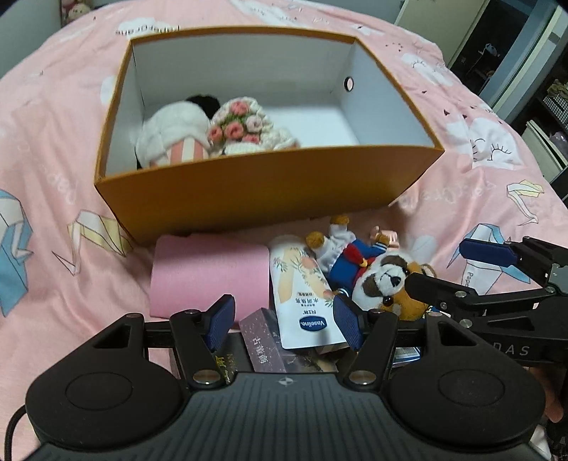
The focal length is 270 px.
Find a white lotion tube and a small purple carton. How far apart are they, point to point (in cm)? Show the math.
White lotion tube: at (302, 294), depth ≈ 20.6 cm
Small purple carton: at (261, 337), depth ≈ 17.3 cm
Offset across the image ≈ 3.8 cm
Depth offset = 20.6 − 17.3 = 3.3 cm
Straight-line distance = √(offset across the image² + depth offset²) = √(3.8² + 3.3²) = 5.0 cm
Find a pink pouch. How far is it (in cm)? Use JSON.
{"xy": [209, 277], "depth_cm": 21.3}
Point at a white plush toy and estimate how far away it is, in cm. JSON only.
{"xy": [174, 137], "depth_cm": 20.7}
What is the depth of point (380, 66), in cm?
26.4
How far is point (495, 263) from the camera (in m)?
0.166
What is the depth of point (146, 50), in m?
0.221
